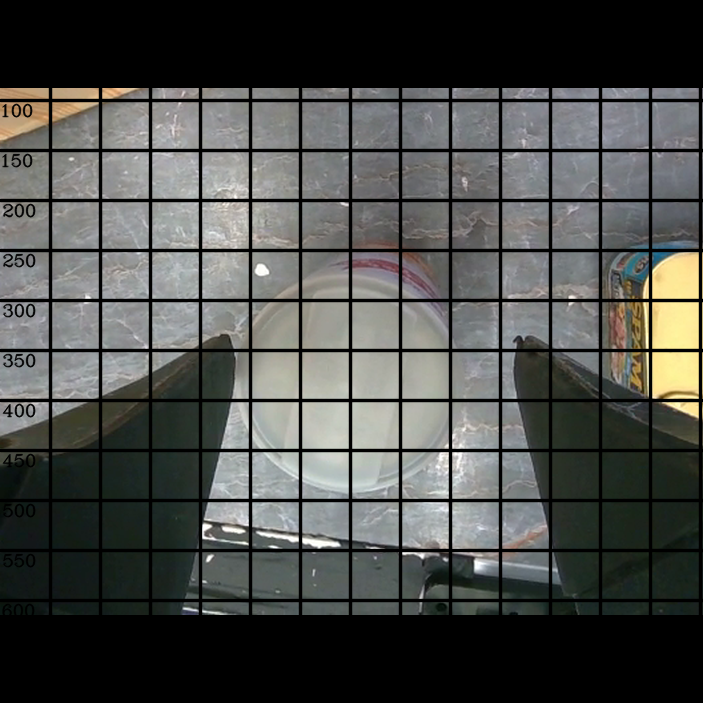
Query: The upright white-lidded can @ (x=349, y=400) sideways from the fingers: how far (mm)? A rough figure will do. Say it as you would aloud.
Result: left seven millimetres
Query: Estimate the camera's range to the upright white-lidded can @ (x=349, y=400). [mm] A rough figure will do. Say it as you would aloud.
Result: one hundred fifty millimetres
